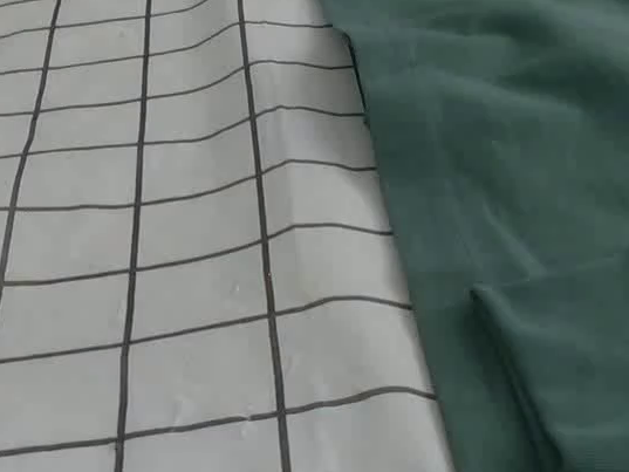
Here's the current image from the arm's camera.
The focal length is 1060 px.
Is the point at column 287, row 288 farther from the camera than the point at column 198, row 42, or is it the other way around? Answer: the point at column 198, row 42
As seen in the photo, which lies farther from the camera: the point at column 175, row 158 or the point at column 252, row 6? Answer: the point at column 252, row 6
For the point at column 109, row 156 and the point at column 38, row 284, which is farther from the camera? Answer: the point at column 109, row 156
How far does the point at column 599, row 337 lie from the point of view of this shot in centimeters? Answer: 31.3 cm
